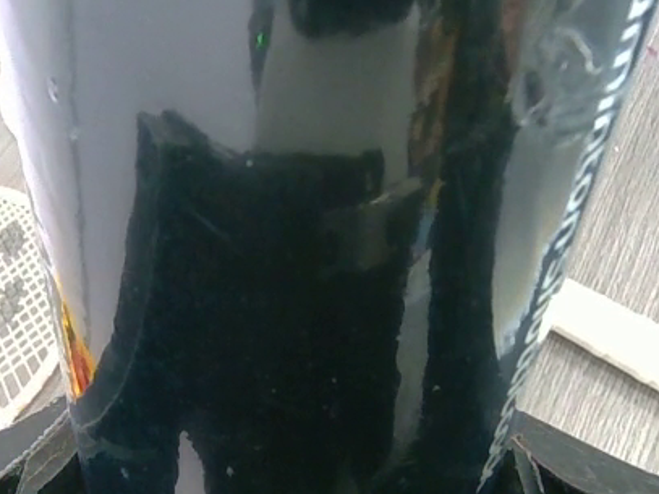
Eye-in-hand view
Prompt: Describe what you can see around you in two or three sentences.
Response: A glossy, reflective surface fills most of my view, showing dark shapes and pale grey areas, with a line of white lettering or marks along its right edge. Behind it is a grey, streaked surface with a white strip on the right, and part of a pale item with a grid pattern is at the left.

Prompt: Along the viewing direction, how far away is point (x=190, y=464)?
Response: 2.8 inches.

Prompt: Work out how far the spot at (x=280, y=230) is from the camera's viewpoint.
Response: 2.3 inches.

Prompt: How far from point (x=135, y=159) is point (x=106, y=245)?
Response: 0.4 inches.

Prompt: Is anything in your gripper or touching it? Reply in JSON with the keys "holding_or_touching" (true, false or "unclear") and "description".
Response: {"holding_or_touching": "unclear", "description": "A shiny, dark reflective surface fills the middle of the view, with dark shapes at the lower corners, but it isn't clear whether the gripper is touching anything."}

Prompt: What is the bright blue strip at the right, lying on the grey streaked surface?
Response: The strip there is white, not blue.

